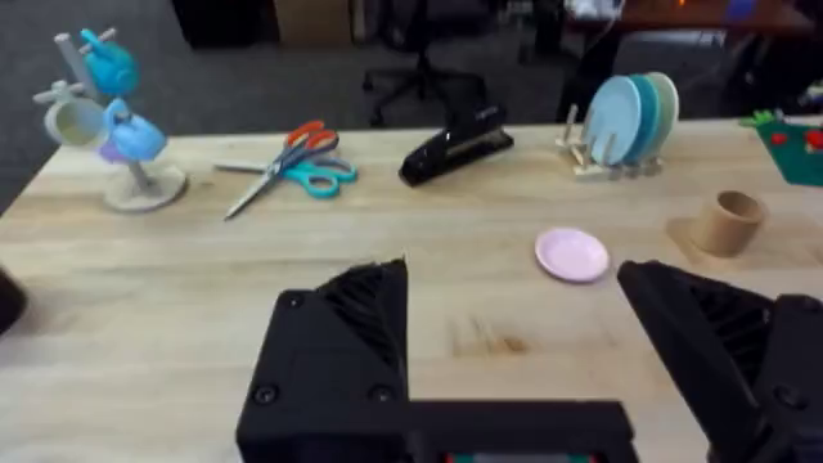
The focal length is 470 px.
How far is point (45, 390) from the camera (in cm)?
42.7
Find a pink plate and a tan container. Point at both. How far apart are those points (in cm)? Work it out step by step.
Pink plate: pixel (571, 252), depth: about 53.7 cm
Tan container: pixel (728, 221), depth: about 50.7 cm
Difference in the image plane: about 16.3 cm
Depth difference = 53.7 - 50.7 = 3.0 cm
Total distance = sqrt(difference in the image plane^2 + depth difference^2) = sqrt(16.3^2 + 3.0^2) = 16.6 cm
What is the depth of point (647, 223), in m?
0.58
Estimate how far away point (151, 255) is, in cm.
54.6
